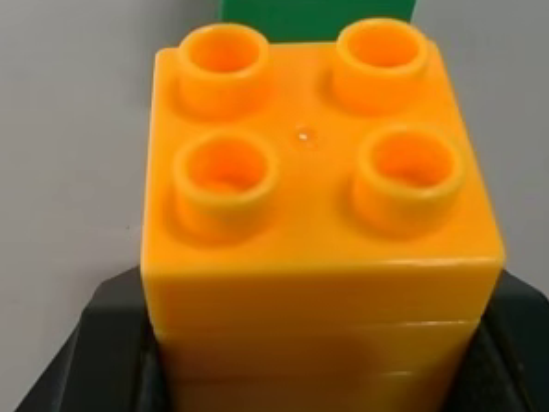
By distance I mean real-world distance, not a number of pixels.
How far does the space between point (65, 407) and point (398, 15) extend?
0.283 feet

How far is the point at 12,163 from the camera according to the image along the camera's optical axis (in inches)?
4.45

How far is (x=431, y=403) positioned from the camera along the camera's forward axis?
0.086 metres

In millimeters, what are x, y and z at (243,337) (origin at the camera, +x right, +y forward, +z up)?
(-3, 73, -13)

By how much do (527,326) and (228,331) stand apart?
0.030 meters

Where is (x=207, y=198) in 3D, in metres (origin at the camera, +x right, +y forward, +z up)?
(-0.006, 0.066, 0.001)

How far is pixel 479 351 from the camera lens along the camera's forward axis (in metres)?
0.075

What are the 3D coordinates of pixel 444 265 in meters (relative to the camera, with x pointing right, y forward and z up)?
(0.015, 0.067, -0.005)

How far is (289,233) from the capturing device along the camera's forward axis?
0.069 metres

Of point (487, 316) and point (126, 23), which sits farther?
point (126, 23)

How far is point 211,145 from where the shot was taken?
72 mm

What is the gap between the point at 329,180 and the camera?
0.073 m

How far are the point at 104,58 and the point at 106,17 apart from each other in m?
0.011

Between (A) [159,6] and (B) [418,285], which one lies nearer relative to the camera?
(B) [418,285]

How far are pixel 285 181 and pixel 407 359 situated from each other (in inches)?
0.92

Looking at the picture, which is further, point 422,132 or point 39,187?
point 39,187

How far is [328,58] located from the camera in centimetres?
8.8

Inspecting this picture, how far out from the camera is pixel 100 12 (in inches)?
5.41

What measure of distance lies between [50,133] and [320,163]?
0.060 meters

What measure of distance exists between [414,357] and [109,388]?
32mm

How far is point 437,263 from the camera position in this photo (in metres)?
0.067
